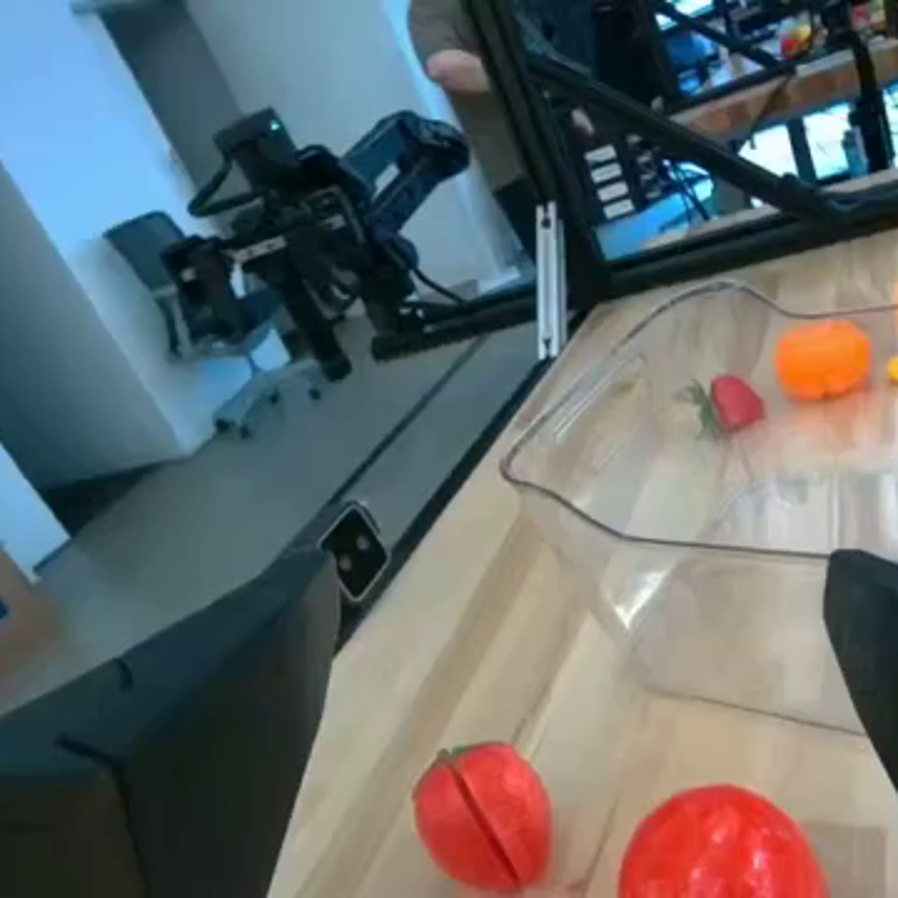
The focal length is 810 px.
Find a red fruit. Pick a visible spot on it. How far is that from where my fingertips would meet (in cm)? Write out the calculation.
Where the fingertips would meet: pixel (604, 584), depth ≈ 10.9 cm
Red fruit: pixel (485, 811), depth ≈ 25.8 cm
Forward = object depth - fingertip depth = 25.8 - 10.9 = 14.9 cm
Right of the fingertips ≈ -2.4 cm
Down from the fingertips ≈ 9.8 cm
Straight-line distance = sqrt(forward^2 + right^2 + down^2) = sqrt(14.9^2 + (-2.4)^2 + 9.8^2) = 18.0 cm
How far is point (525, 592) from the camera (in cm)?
41.7
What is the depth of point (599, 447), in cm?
52.3
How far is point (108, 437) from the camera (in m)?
3.299
